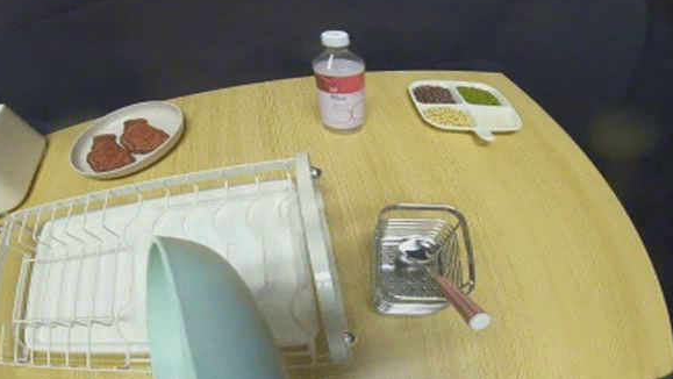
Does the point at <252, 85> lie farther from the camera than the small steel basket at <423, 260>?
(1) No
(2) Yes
(2) Yes
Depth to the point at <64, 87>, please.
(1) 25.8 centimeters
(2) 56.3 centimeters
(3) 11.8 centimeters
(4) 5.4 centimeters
(2) 56.3 centimeters
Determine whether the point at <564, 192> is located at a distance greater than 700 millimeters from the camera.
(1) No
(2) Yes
(1) No
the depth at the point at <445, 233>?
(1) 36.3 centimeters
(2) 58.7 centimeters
(1) 36.3 centimeters
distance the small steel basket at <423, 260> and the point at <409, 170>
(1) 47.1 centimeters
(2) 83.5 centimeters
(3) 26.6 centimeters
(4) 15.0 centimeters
(4) 15.0 centimeters
